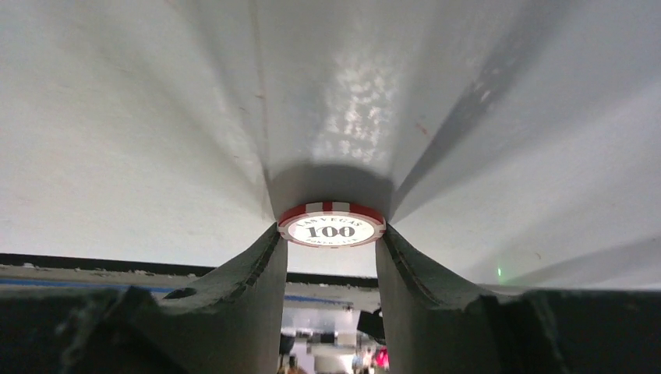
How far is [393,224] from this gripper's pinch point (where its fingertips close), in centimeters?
2.7

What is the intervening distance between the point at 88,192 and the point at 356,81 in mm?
116

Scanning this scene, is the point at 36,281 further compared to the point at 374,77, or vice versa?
the point at 36,281

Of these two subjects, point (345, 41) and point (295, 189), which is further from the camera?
point (295, 189)

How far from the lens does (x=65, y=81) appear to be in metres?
0.074

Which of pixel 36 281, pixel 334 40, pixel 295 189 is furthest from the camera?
pixel 36 281

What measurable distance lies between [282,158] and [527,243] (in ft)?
0.439

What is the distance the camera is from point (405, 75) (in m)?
0.070

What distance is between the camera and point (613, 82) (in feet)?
0.228

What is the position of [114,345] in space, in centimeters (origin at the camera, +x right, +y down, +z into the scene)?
(-2.1, 1.5, 3.1)

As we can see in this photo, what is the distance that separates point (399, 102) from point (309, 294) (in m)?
0.231

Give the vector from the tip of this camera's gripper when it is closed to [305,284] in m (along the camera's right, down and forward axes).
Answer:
(-0.020, 0.054, 0.099)

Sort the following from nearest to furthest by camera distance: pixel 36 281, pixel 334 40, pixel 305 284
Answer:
1. pixel 334 40
2. pixel 305 284
3. pixel 36 281

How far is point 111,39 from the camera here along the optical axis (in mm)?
63

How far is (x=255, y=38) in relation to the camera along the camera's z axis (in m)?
0.063

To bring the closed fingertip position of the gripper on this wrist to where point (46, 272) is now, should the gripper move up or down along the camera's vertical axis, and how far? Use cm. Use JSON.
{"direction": "down", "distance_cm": 4.7}

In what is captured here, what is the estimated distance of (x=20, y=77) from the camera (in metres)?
0.073

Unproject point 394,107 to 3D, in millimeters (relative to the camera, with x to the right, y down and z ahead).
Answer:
(14, -19, 79)

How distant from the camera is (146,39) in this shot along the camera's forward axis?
63 mm

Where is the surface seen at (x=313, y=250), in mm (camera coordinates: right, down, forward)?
(-10, 33, 177)

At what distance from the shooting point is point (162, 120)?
0.280 ft

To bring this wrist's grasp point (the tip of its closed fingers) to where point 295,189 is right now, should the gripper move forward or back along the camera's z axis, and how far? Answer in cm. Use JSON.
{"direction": "back", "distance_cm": 3.0}

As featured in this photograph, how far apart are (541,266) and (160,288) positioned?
0.287 metres

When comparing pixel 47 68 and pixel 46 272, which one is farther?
pixel 46 272

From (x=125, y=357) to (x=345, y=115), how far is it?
65 mm

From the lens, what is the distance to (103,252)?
20.6 cm

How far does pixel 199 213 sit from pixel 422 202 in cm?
9.2
